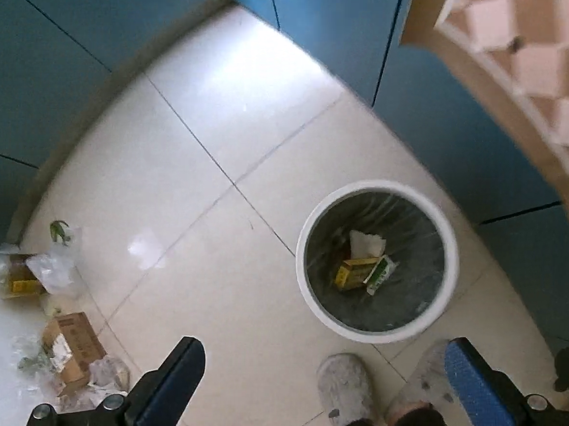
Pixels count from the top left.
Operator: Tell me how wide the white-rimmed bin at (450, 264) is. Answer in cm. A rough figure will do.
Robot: 25 cm
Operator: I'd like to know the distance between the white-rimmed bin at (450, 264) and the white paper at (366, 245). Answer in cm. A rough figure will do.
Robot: 21 cm
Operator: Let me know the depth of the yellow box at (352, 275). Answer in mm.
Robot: 581 mm
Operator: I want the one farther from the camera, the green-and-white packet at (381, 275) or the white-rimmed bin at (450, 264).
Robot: The green-and-white packet
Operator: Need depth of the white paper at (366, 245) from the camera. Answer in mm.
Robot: 603 mm
